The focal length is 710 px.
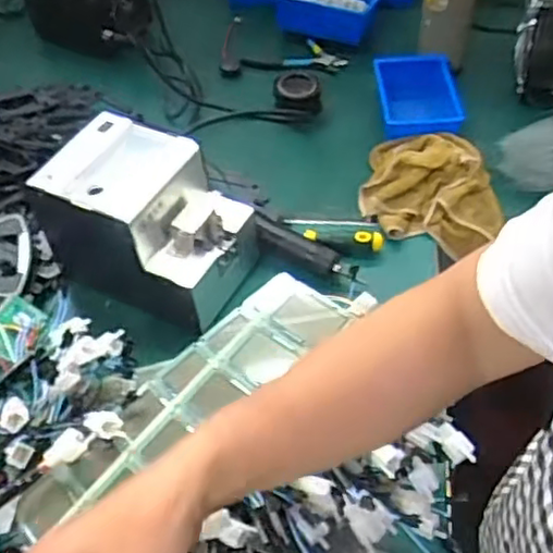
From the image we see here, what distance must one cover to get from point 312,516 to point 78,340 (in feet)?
0.78

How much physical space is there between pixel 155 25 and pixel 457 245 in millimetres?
602

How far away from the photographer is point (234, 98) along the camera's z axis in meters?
0.99

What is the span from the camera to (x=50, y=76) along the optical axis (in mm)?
1082

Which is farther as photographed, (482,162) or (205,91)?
(205,91)

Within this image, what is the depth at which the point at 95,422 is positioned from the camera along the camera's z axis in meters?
0.56

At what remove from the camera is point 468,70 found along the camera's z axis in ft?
3.40

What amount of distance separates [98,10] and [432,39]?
482 mm

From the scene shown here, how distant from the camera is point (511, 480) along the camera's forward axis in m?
0.49

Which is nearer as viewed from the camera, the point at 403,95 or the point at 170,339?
the point at 170,339

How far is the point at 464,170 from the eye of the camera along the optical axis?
2.731ft

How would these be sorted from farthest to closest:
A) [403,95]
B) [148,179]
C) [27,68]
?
[27,68] > [403,95] > [148,179]

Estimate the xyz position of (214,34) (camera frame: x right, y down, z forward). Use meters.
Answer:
(-0.095, -0.383, 1.163)

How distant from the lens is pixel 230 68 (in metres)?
1.06

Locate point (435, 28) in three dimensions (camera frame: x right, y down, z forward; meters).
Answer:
(0.218, -0.335, 0.975)

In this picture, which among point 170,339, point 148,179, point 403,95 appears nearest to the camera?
point 148,179

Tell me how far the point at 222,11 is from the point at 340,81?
272 mm

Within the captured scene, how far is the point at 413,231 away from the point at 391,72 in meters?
0.28

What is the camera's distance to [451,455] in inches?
21.28

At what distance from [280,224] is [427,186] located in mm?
177

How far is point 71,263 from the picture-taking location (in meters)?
0.76

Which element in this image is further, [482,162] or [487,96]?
[487,96]

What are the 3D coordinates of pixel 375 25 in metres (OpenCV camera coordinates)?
(0.153, -0.384, 1.109)
